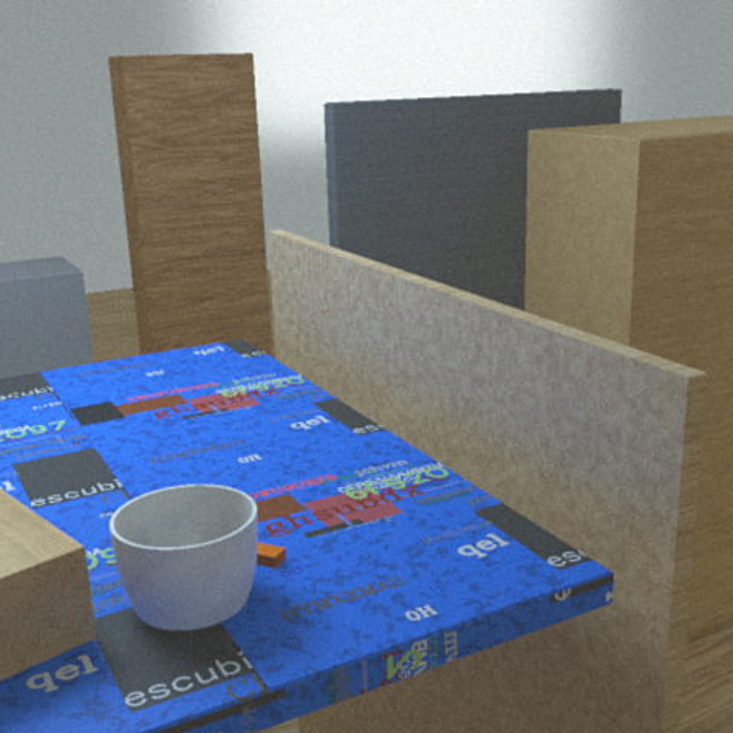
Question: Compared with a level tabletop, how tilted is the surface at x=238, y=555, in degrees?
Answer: about 87°

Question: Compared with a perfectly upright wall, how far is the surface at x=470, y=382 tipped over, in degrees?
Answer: about 0°

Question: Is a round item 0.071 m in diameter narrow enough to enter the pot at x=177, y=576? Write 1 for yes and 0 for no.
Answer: 1

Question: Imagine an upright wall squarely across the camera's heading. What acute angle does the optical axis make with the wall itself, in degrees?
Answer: about 72°

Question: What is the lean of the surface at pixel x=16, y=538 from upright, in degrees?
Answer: about 90°

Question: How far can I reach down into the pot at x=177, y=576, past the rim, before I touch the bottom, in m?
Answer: about 0.067 m

